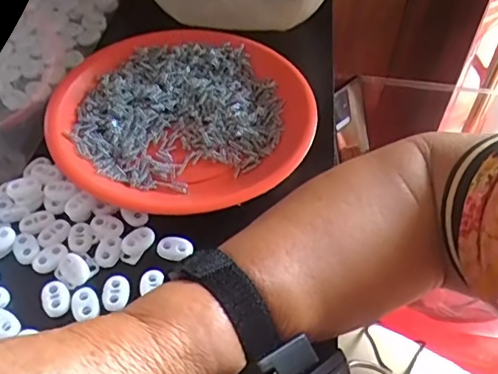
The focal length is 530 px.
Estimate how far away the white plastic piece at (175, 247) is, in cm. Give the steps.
Opposite edges: (156, 249), (193, 248)
Real size ≈ 2.4 cm
Size in the image = √((193 − 156)² + (249 − 248)²) = 37 px
Distance = focal length × real size ÷ size in the image = 530 × 2.4 ÷ 37 = 34.4 cm
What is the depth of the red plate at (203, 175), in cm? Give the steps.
Opposite edges: (43, 120), (318, 120)
Real size ≈ 21.2 cm
Size in the image = 318 − 43 = 275 px
Distance = focal length × real size ÷ size in the image = 530 × 21.2 ÷ 275 = 40.9 cm
